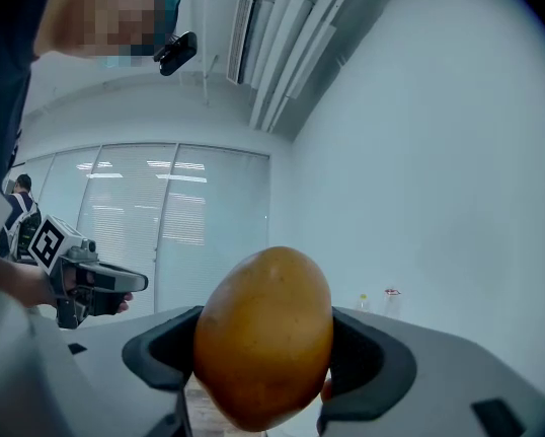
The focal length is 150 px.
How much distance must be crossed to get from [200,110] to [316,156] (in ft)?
5.59

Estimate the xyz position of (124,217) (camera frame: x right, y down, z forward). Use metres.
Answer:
(-1.562, -0.046, 1.227)

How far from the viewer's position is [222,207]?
157.6cm

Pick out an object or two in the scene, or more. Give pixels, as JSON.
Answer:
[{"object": "orange-yellow mango", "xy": [264, 336]}]

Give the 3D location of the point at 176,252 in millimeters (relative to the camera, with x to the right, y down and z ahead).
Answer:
(-943, 327, 1328)

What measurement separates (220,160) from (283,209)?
92.6 cm

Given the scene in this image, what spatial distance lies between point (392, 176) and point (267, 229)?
1.25 meters

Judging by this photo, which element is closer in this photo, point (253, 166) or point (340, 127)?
point (340, 127)

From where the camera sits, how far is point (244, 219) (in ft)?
5.29

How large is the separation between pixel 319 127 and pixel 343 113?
362mm

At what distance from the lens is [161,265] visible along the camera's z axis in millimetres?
1252

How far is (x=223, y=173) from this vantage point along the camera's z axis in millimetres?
1667

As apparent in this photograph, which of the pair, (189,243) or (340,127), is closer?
(340,127)

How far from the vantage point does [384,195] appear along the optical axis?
67.2cm

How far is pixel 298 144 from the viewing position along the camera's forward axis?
182.8 centimetres

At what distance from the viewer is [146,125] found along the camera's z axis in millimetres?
1501

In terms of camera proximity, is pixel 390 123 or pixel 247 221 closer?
pixel 390 123

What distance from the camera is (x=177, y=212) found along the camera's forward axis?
4.674 ft
